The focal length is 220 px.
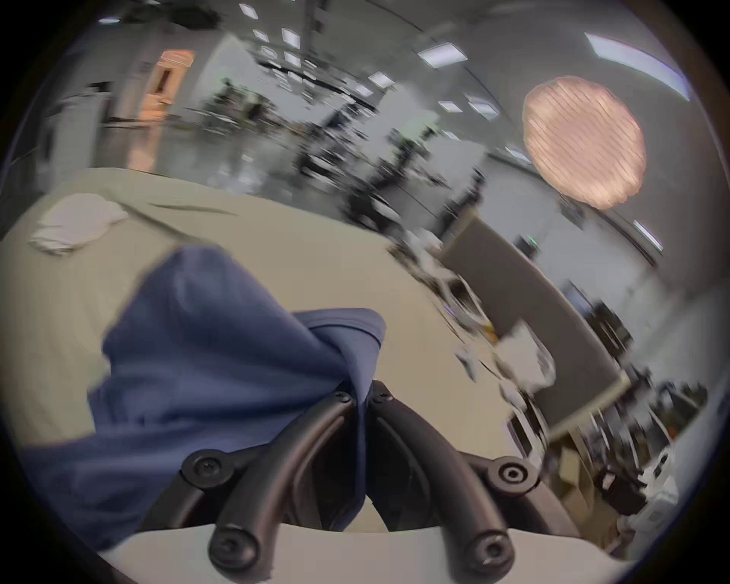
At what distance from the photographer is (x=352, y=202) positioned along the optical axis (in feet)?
8.101

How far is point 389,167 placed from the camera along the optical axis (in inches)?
95.77

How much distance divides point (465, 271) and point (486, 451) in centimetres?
88.4

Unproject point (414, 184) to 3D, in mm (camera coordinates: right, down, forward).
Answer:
(843, -1868, 3338)

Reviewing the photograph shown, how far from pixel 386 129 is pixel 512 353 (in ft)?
19.500

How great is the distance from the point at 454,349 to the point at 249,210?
30.76 inches

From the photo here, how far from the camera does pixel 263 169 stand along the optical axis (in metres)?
2.667

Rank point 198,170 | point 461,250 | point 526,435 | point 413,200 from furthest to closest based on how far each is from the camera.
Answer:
point 413,200, point 198,170, point 461,250, point 526,435

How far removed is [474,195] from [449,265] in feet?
11.295

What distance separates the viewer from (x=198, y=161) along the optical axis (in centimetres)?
189.4

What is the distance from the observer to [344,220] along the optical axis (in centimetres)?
249.6

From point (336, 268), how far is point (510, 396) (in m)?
0.676

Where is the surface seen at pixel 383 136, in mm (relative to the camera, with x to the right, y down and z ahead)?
(469, -4083, 4646)

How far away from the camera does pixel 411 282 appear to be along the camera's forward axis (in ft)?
2.640

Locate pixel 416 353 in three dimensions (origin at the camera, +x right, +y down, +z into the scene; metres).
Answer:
(0.123, 0.147, 0.501)

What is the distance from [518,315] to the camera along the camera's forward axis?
2.556ft

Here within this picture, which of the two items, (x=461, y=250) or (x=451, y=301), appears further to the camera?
(x=461, y=250)

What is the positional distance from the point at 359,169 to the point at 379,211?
1867 millimetres

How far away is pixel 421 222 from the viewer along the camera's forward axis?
293.7cm

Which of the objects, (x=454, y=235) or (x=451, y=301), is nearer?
(x=451, y=301)

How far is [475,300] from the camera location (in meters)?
0.781

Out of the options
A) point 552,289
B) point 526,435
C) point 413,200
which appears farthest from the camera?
point 413,200

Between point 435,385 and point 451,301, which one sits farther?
point 451,301
